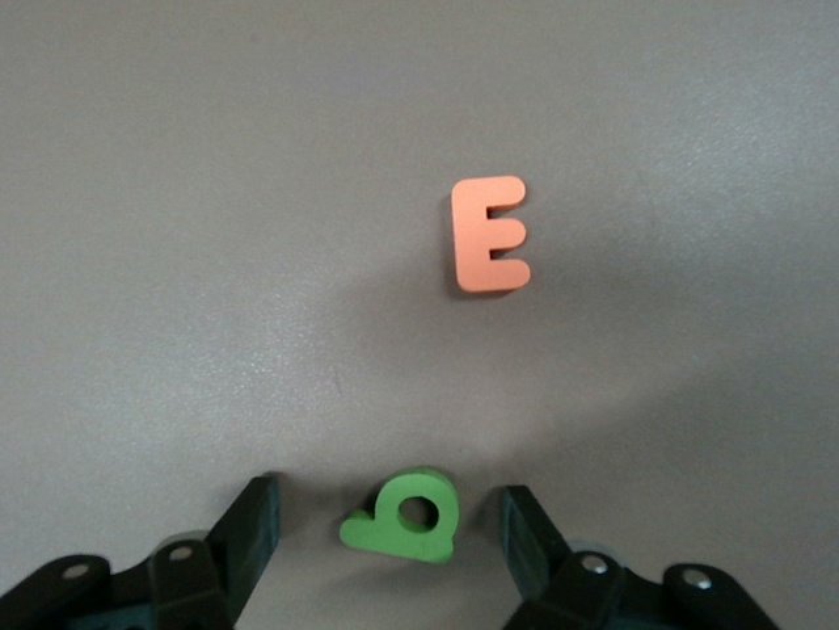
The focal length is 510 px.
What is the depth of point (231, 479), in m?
0.153
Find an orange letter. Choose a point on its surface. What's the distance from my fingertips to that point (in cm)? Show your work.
Where the fingertips would meet: pixel (391, 513), depth ≈ 16.4 cm
Orange letter: pixel (481, 235), depth ≈ 14.3 cm
Ahead = object depth - fingertip depth = 14.3 - 16.4 = -2.1 cm
Right of the fingertips ≈ 2.7 cm
Down from the fingertips ≈ -8.6 cm
Total distance = sqrt(ahead^2 + right^2 + down^2) = sqrt((-2.1)^2 + 2.7^2 + (-8.6)^2) = 9.3 cm
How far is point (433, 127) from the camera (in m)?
0.151
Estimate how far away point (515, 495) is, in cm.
14.4
